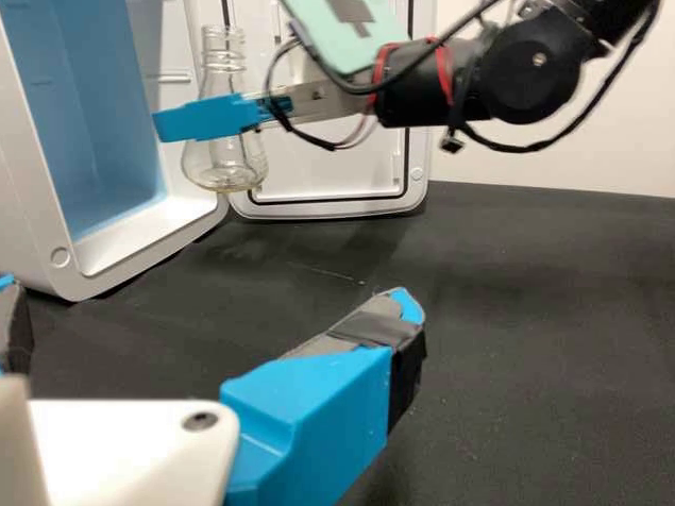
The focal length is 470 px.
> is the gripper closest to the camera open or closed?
it's open
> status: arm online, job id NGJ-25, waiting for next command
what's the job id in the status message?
it's NGJ-25
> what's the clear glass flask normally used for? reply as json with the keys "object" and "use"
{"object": "glass flask", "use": "holding and mixing liquids in a lab"}
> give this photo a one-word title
robotics
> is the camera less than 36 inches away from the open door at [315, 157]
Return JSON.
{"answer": true}
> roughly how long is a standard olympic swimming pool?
about 50 metres
